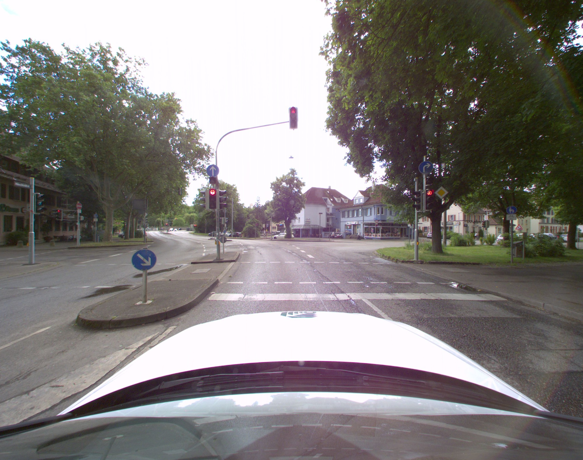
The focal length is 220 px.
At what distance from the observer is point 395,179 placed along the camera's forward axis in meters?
16.4

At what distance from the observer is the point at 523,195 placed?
856 inches

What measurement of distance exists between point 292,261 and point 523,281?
26.4ft

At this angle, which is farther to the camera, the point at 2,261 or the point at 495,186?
the point at 495,186

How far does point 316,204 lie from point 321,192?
7552mm

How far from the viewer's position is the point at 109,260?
12.2 metres

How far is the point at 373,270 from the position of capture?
8410 mm

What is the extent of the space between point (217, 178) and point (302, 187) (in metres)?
25.2

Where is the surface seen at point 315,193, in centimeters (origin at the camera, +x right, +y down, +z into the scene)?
(560, -972, 6166)

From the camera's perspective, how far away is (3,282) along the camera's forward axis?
21.8 feet

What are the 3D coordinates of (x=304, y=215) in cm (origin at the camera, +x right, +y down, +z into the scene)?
(236, -347, 5665)

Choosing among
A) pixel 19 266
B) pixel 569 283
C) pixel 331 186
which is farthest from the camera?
pixel 331 186

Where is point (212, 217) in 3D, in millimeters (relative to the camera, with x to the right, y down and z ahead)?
(-27496, -3690, 72240)

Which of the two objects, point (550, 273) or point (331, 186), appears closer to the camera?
point (550, 273)

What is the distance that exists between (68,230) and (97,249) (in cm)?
2042

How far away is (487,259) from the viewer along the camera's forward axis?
11.6 m

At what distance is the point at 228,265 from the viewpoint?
9.45m

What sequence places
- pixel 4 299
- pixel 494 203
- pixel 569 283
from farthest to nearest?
pixel 494 203, pixel 569 283, pixel 4 299

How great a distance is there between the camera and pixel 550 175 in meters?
14.4

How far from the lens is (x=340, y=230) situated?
54548 mm

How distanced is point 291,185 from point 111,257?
26662 millimetres

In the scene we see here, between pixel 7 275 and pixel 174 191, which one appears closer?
pixel 7 275

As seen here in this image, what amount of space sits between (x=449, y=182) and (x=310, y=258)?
29.5 feet
